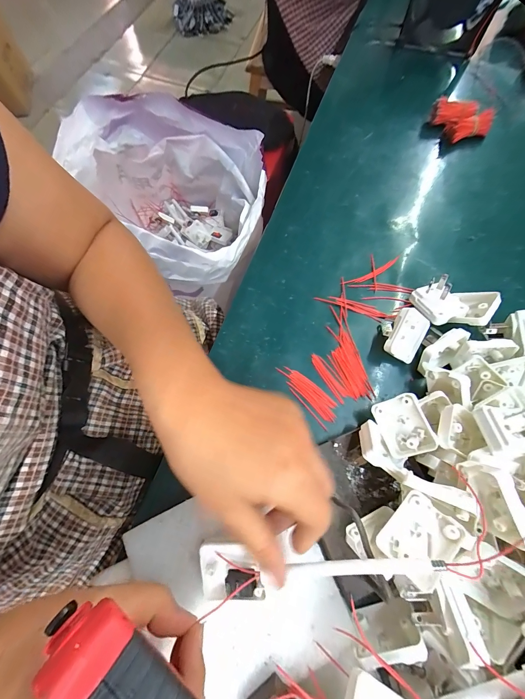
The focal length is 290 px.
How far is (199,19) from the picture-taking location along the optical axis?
1.481 meters

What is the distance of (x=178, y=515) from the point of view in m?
0.229

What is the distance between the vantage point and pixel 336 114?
0.427m

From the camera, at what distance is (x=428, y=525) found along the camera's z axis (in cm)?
20.0

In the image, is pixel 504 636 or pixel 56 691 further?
pixel 504 636

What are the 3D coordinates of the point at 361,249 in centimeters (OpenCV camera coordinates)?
(11.6, -11.8, 34.1)

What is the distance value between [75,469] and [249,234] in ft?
1.271

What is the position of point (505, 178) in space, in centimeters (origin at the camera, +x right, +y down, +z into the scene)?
(32.9, -23.2, 39.2)

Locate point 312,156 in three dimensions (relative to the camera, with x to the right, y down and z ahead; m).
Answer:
(0.070, -0.269, 0.404)

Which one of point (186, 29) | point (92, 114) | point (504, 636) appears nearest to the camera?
point (504, 636)

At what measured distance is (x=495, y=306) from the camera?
0.280 meters

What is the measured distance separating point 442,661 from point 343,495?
0.364ft

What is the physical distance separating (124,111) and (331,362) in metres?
0.562

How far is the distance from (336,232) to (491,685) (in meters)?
0.390

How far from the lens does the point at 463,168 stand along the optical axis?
391 mm

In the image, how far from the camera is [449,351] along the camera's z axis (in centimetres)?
29.5

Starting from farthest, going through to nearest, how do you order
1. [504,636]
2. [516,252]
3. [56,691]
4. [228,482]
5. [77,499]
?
[516,252]
[77,499]
[504,636]
[228,482]
[56,691]

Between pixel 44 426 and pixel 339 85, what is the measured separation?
55.0 centimetres

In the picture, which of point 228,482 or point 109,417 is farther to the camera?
point 109,417

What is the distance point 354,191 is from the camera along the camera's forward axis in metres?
0.374

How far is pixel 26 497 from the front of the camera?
21.9 cm

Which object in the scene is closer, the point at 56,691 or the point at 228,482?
the point at 56,691

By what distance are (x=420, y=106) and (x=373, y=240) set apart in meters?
0.249
